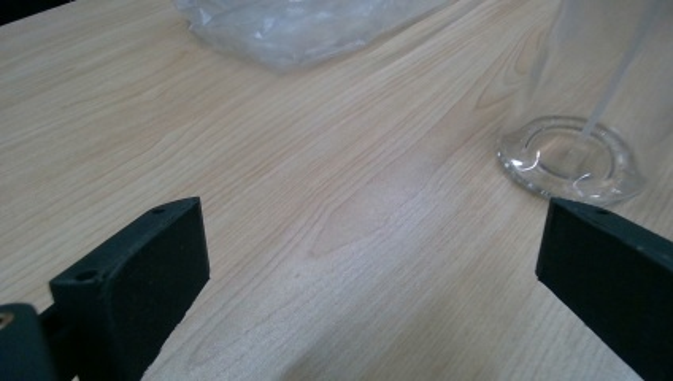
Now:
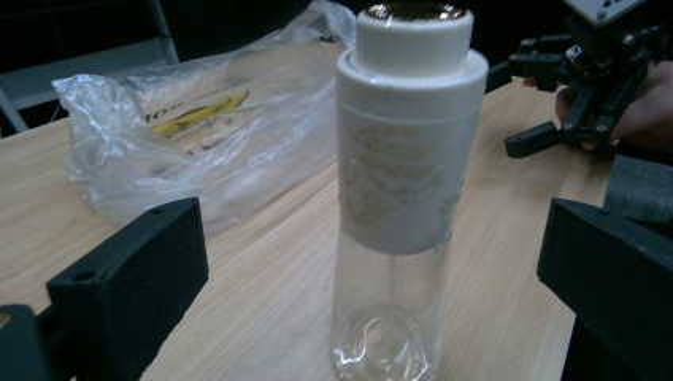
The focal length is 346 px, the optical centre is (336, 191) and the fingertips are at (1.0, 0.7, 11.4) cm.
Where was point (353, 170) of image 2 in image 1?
out of view
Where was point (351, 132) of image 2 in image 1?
out of view
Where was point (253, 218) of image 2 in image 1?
[377, 46]
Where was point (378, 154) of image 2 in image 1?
out of view
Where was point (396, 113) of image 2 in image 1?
out of view
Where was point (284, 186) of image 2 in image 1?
[411, 15]
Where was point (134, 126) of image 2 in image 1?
out of view
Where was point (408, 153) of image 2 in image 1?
out of view
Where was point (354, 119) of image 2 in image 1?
out of view
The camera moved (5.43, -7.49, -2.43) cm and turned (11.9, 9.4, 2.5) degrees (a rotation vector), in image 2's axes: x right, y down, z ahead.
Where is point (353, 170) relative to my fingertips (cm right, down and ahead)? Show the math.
In image 1: out of view, so can't triangulate
Depth by eye ≈ 10.9 cm
Right of the camera = (x - centre x) × depth / focal length = (353 - 336) × 10.9 / 346 = 0.5 cm
Down from the camera = (y - centre y) × depth / focal length = (170 - 191) × 10.9 / 346 = -0.7 cm
From the fingertips = (right, down, depth) - fingertips = (0.5, -0.7, 10.9) - (1.0, 0.7, 11.4) = (-0.5, -1.4, -0.5) cm
Would closing now pinch that exact spot? maybe
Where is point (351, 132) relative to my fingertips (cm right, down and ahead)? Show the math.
In image 1: out of view, so can't triangulate
Depth by eye ≈ 10.1 cm
Right of the camera = (x - centre x) × depth / focal length = (351 - 336) × 10.1 / 346 = 0.4 cm
Down from the camera = (y - centre y) × depth / focal length = (132 - 191) × 10.1 / 346 = -1.7 cm
From the fingertips = (right, down, depth) - fingertips = (0.4, -1.7, 10.1) - (1.0, 0.7, 11.4) = (-0.6, -2.4, -1.3) cm
Would closing now pinch that exact spot? no
